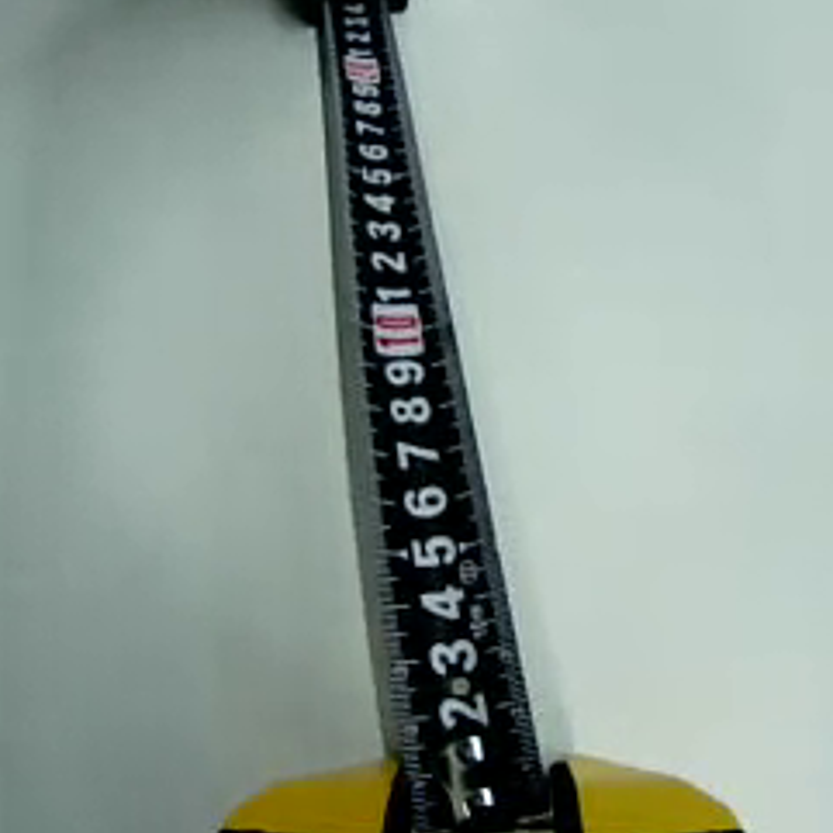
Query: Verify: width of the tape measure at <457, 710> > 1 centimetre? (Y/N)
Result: Y
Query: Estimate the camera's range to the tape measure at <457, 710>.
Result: Depth: 12.1 centimetres.
